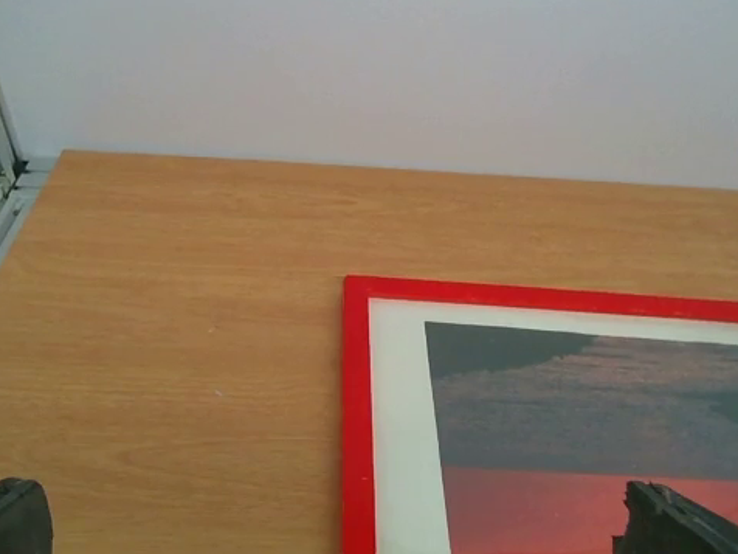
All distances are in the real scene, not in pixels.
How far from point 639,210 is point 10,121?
26.23 inches

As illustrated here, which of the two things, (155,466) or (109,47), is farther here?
(109,47)

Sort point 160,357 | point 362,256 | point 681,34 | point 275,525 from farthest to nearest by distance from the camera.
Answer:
1. point 681,34
2. point 362,256
3. point 160,357
4. point 275,525

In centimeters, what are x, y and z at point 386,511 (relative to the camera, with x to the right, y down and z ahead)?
(1.1, 14.8, 37.9)

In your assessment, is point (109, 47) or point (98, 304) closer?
point (98, 304)

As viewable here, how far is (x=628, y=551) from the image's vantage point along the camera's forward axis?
0.300 ft

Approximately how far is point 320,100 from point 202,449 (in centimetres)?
37.7

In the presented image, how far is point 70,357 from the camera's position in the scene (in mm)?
436

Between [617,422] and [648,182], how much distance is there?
0.368 metres

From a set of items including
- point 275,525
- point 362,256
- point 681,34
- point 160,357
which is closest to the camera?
point 275,525

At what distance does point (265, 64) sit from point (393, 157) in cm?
16.9

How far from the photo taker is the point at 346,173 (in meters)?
0.650

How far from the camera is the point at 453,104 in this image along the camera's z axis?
2.083 feet

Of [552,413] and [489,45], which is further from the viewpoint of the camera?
[489,45]

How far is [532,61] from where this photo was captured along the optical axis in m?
0.608

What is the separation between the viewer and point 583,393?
0.467m

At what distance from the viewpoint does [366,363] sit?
46.1cm

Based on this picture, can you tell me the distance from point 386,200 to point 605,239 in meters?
0.219

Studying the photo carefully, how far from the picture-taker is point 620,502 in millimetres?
404

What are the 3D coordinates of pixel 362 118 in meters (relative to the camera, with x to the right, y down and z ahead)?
(-0.008, -0.164, 0.639)

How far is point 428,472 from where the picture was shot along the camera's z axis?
40.3 centimetres

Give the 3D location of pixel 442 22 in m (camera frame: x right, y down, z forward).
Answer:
(0.067, -0.235, 0.575)

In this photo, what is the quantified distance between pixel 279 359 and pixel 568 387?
0.725ft
